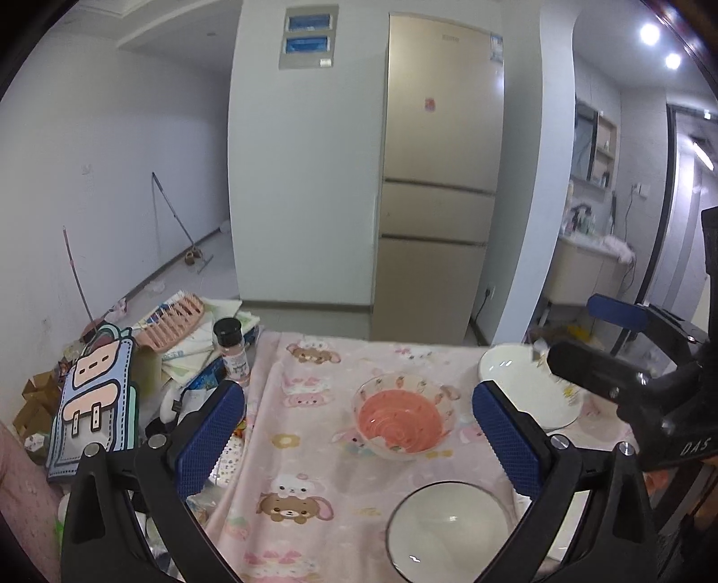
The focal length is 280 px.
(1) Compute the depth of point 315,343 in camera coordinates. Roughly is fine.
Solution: About 0.5 m
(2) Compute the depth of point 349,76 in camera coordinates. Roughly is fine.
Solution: About 1.2 m
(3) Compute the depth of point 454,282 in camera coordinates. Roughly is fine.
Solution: About 1.3 m
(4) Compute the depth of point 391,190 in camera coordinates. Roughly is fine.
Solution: About 1.1 m
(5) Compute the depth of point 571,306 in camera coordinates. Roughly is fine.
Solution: About 1.9 m
